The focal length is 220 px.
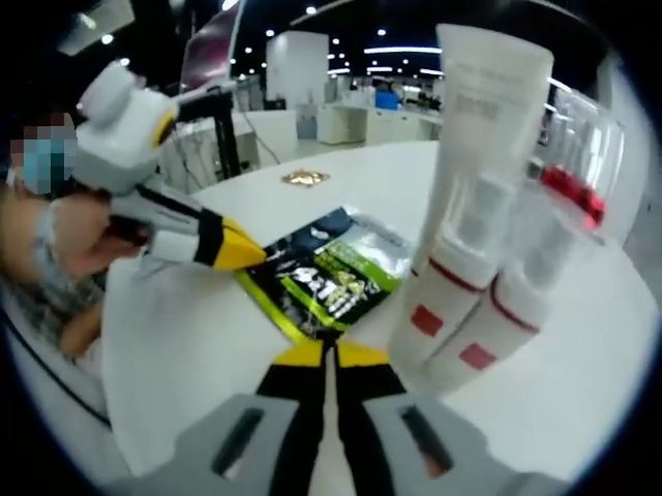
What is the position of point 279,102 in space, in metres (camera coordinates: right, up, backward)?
(-0.906, 2.535, -3.115)

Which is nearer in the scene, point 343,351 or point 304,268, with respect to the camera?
point 343,351

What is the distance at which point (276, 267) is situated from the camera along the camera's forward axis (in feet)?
0.600

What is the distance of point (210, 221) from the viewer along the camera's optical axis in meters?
0.149

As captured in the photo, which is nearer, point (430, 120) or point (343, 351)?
point (343, 351)

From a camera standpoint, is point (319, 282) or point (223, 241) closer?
point (223, 241)

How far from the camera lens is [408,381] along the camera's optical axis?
110 millimetres

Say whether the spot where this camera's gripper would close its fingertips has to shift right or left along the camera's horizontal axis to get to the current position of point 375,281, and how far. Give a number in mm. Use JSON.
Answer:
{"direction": "right", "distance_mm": 25}

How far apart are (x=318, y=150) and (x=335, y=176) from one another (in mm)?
2958

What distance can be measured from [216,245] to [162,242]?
0.041 m

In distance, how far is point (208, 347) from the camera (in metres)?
0.124

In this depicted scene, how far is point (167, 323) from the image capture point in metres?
0.133

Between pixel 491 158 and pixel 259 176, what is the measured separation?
14.60 inches

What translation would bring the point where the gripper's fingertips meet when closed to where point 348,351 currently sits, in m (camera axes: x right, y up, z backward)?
(-0.003, 0.005, 0.034)

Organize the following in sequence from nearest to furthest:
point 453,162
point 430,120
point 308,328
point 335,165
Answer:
point 453,162 < point 308,328 < point 335,165 < point 430,120

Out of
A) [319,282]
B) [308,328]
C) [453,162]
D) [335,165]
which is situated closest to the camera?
[453,162]

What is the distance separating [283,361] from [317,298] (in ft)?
0.250

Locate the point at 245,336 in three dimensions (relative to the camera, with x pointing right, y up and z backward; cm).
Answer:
(-6.0, -6.3, -13.4)

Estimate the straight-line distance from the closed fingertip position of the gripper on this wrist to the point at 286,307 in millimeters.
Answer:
53

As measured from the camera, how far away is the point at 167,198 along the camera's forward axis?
130 millimetres

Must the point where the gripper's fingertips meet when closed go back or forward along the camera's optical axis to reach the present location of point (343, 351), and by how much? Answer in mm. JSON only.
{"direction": "back", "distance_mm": 34}

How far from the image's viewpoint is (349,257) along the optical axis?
0.191 m

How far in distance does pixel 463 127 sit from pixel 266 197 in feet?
0.880

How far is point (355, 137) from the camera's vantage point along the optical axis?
3.341m

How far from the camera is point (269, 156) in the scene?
1789 mm

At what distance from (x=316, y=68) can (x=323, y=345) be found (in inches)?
169.58

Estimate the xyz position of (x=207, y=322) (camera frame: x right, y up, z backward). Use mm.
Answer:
(-95, -59, -140)
